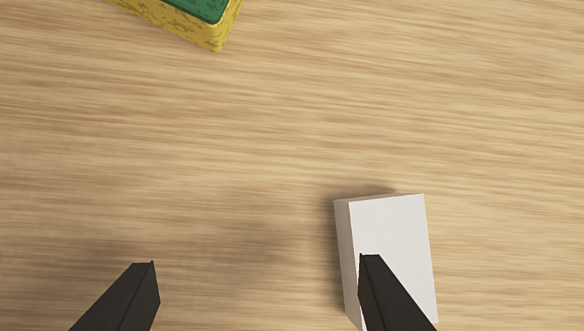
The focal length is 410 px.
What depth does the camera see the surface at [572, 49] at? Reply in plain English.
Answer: The surface at [572, 49] appears at a camera distance of 216 millimeters.
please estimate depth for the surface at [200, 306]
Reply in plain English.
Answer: The surface at [200, 306] has a depth from the camera of 182 millimeters.
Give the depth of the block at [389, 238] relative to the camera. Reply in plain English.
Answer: From the viewpoint of this photo, the block at [389, 238] is 169 millimeters away.
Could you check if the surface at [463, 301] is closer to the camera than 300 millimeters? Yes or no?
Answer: yes
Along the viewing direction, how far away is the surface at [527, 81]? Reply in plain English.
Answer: The distance between the lens and the surface at [527, 81] is 212 millimeters.
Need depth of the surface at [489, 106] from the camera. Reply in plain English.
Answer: The range from the camera to the surface at [489, 106] is 208 millimeters.
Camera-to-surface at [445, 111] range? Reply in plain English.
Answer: The distance between the camera and the surface at [445, 111] comes out to 204 millimeters.
